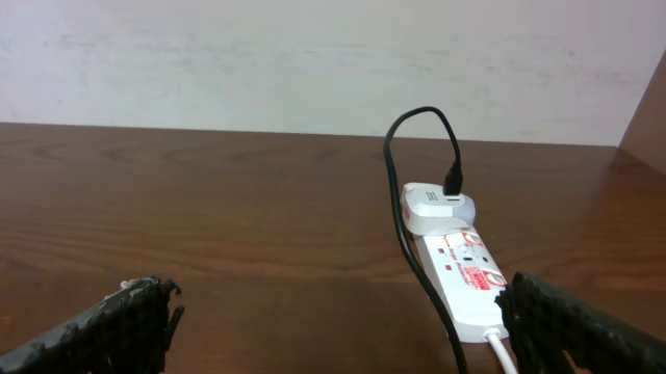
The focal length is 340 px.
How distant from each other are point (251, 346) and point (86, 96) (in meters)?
0.56

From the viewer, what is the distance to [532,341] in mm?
77

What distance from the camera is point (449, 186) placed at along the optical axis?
1.119 feet

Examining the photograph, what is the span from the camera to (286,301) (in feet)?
0.96

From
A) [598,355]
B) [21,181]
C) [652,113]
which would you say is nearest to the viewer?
[598,355]

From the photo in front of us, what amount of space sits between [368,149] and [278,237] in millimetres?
260

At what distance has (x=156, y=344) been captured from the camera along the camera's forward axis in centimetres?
8.9

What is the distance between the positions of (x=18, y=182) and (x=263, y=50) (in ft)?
1.28

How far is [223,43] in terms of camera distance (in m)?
0.54

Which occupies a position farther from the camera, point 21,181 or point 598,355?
point 21,181

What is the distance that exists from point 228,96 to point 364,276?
1.353ft

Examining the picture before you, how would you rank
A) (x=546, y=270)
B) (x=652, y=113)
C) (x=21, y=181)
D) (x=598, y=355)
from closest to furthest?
(x=598, y=355)
(x=546, y=270)
(x=21, y=181)
(x=652, y=113)

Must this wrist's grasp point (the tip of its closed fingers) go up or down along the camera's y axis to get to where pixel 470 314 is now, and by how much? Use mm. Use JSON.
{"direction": "down", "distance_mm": 66}

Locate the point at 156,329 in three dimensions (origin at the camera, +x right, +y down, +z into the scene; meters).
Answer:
(-0.046, 0.038, 0.089)

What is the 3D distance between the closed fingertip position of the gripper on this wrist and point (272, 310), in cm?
20.9

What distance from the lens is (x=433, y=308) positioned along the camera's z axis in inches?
11.43

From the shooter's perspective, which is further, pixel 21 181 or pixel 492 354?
pixel 21 181

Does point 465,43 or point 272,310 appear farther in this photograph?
point 465,43

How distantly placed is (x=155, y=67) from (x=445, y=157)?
49.9 cm

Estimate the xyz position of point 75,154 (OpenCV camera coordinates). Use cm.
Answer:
(-39.7, -4.9, 52.1)

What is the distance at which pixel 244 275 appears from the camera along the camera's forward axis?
31.7 centimetres

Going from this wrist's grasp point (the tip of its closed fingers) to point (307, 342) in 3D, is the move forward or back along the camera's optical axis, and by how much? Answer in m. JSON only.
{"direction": "forward", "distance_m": 0.166}

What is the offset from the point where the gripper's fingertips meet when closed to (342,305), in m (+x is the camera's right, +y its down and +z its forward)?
(0.011, 0.069, 0.195)

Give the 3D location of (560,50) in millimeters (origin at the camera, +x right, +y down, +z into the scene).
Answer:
(378, -222, 548)

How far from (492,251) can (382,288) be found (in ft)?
0.45

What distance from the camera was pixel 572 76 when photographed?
570mm

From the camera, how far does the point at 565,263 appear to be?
0.34m
